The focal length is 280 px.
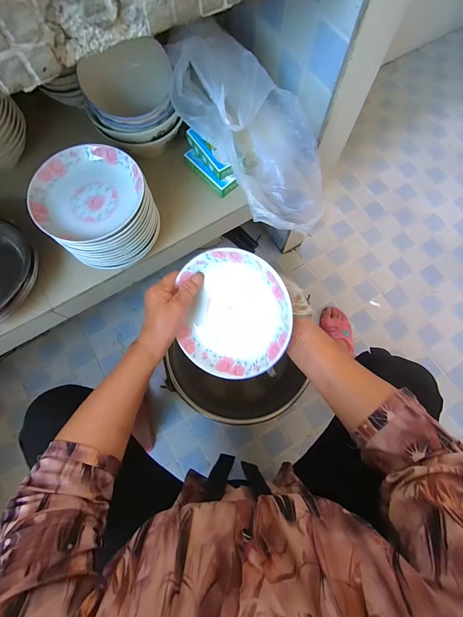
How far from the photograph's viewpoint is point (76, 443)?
12.82 inches

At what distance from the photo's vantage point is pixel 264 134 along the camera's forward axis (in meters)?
0.533

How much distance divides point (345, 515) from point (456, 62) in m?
1.768

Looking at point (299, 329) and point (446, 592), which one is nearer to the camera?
point (446, 592)

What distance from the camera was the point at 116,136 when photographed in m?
0.513

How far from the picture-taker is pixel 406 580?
0.209 metres

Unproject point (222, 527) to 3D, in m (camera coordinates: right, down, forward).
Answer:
(-0.009, 0.218, 0.278)

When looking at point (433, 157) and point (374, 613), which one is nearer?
point (374, 613)

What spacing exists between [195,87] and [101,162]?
20.1 cm

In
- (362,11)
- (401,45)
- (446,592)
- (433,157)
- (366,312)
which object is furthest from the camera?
(401,45)

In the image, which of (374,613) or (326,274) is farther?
(326,274)

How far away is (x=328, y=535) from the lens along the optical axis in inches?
10.41

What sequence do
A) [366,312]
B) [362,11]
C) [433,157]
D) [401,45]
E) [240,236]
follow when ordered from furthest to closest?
1. [401,45]
2. [433,157]
3. [366,312]
4. [240,236]
5. [362,11]

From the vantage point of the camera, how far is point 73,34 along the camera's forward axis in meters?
0.235

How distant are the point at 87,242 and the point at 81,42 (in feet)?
0.838

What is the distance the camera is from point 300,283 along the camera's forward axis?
92.7cm

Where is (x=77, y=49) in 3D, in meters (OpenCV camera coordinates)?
(-0.136, -0.228, 0.245)

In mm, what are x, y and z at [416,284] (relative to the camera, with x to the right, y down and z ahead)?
(606, -79, 915)

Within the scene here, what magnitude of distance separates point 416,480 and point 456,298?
831 mm

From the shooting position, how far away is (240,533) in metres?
0.273

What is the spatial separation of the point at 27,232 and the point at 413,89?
4.967 feet

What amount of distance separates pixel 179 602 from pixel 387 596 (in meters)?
0.153

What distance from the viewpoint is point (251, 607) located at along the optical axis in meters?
0.201
